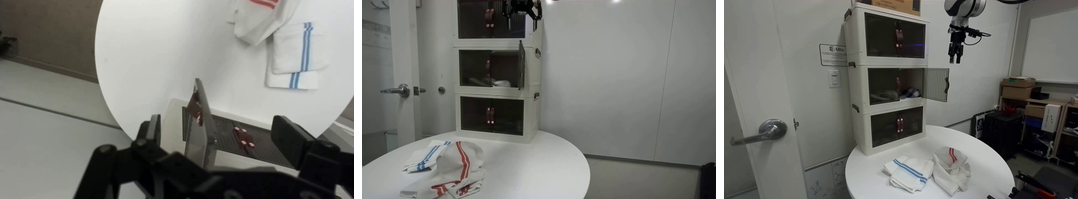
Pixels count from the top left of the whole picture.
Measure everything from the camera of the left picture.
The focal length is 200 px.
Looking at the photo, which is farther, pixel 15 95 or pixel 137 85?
pixel 15 95

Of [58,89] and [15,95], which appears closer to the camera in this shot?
[15,95]

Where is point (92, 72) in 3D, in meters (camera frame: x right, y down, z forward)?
(-0.679, -0.228, 1.628)

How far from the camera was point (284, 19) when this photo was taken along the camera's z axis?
58.5 centimetres

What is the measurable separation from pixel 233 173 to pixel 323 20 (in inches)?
28.58

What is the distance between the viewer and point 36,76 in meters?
1.291

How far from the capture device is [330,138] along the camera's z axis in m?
0.981

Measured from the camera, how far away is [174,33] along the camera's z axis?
2.184ft

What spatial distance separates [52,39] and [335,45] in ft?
5.708

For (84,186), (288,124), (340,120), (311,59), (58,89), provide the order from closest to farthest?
1. (84,186)
2. (288,124)
3. (311,59)
4. (58,89)
5. (340,120)

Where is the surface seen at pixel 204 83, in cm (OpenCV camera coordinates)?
(9.4, -6.0, 72.5)

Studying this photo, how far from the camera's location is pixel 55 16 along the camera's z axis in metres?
1.483

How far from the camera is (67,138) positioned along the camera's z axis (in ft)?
2.812

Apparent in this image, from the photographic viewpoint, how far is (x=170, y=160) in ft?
0.305

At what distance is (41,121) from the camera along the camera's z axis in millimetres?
902

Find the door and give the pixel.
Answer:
[206, 118]

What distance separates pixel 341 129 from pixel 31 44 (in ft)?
6.955

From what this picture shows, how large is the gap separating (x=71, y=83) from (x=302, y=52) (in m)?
1.287
